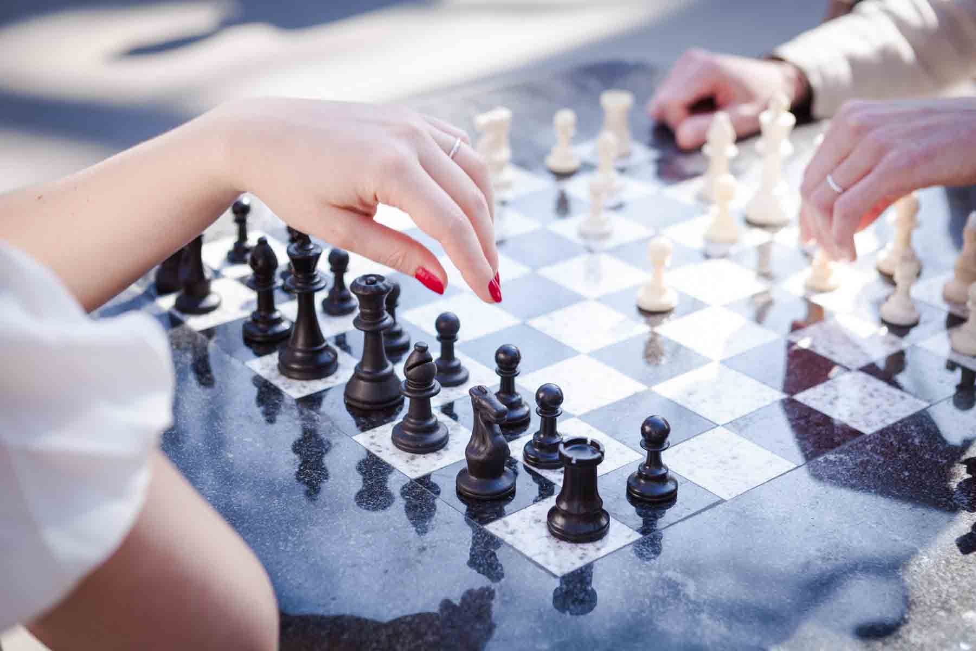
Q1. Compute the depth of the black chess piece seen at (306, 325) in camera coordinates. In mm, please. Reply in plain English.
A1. Roughly 1220 millimetres from the viewpoint.

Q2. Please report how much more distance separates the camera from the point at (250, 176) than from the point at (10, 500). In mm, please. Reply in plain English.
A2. Around 268 millimetres, I think.

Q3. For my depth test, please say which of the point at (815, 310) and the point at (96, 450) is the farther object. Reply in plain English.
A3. The point at (815, 310) is more distant.

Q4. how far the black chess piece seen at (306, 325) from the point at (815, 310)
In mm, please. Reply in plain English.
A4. About 354 millimetres.

